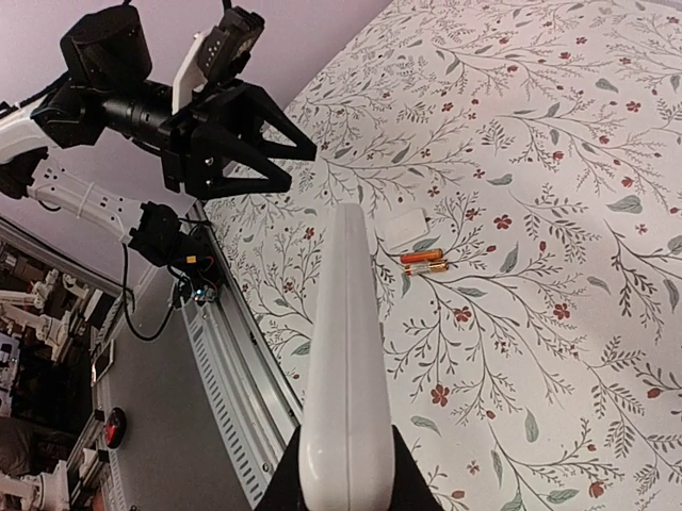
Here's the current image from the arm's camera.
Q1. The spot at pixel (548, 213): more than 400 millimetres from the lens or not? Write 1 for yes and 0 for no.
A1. 0

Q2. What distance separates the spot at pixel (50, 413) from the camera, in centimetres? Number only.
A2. 251.8

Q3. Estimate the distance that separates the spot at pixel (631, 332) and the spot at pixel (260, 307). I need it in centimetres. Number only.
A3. 42.4

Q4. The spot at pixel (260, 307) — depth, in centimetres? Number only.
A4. 47.9

